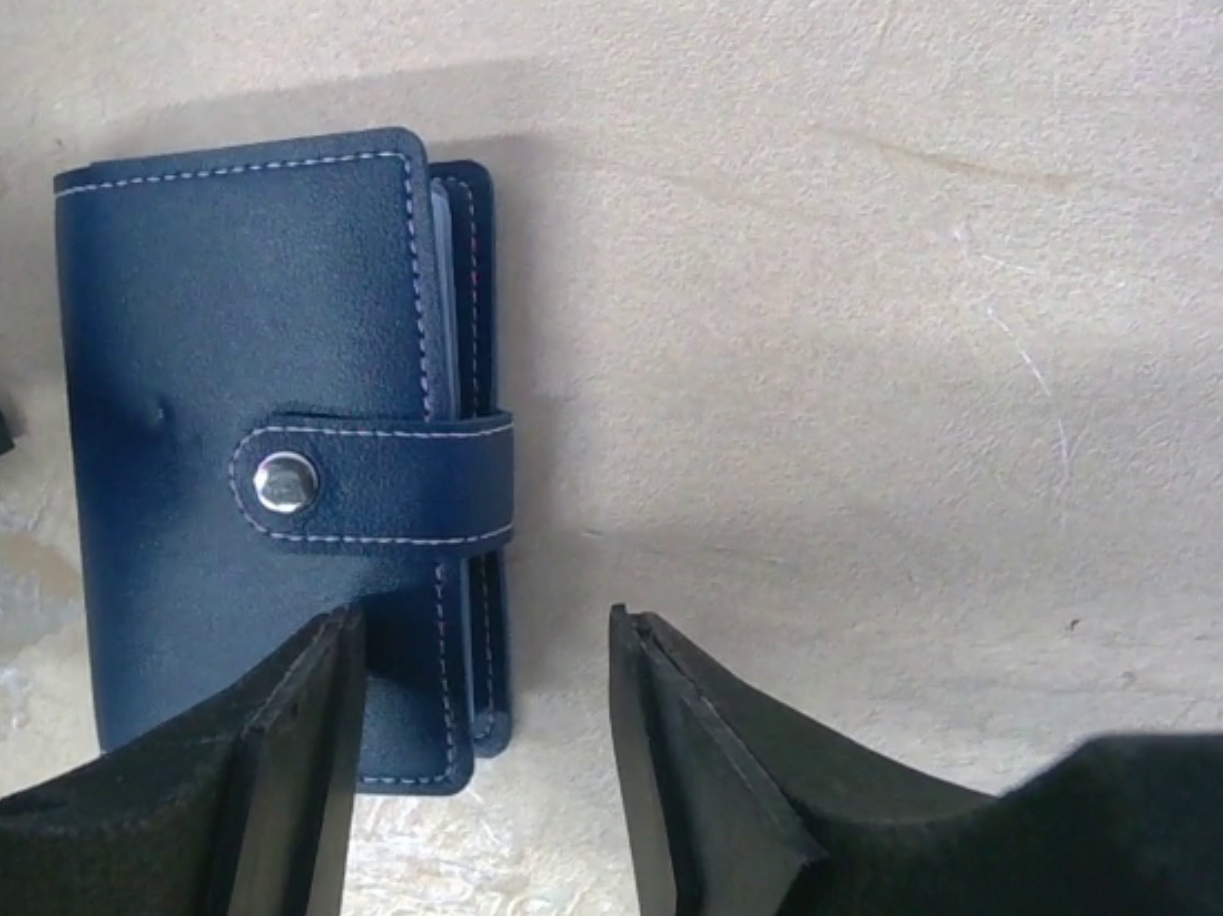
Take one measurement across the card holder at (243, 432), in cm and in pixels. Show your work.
Physical size: about 7.6 cm
Edge pixels: (77, 489), (513, 453)
Size in pixels = sqrt((513 - 77)^2 + (489 - 453)^2) = 437 px
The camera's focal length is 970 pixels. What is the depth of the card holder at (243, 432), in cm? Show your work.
Depth = focal length * physical size / size in pixels = 970 * 7.6 / 437 = 16.9 cm
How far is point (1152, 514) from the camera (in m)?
0.147
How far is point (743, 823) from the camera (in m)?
0.073
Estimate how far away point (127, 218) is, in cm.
15.5
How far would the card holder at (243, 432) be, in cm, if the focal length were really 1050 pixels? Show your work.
Depth = focal length * physical size / size in pixels = 1050 * 7.6 / 437 = 18.3 cm
